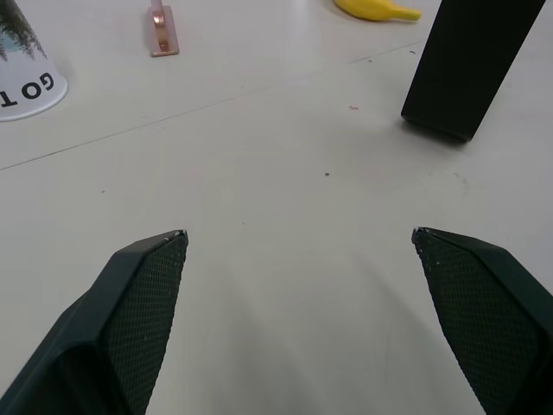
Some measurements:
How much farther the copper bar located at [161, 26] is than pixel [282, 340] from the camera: 0.195m.
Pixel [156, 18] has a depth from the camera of 0.338m.
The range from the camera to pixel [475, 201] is 0.201m.
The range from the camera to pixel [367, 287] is 0.154m.
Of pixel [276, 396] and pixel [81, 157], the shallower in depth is pixel [276, 396].
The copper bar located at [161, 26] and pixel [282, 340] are 0.330m apart.
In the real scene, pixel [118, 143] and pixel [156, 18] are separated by 0.170m, point to point.
